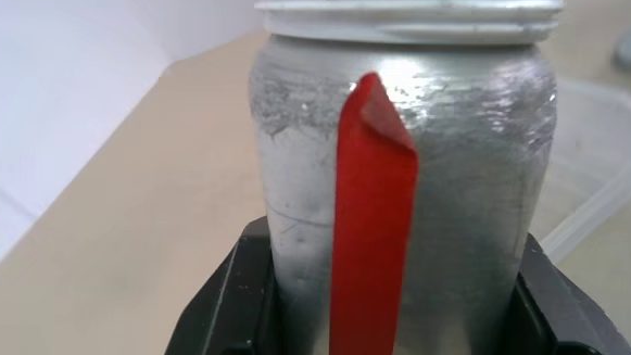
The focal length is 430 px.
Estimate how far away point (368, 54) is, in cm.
5.5
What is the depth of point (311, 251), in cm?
6.1
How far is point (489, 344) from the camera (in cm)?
6.9
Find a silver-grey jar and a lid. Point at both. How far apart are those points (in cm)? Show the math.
Silver-grey jar: at (468, 81), depth ≈ 5.5 cm
Lid: at (449, 5), depth ≈ 5.2 cm
Gap in the image plane ≈ 0.9 cm
Depth gap = 5.5 - 5.2 = 0.3 cm
Total distance = √(gap in the image plane² + depth gap²) = √(0.9² + 0.3²) = 0.9 cm
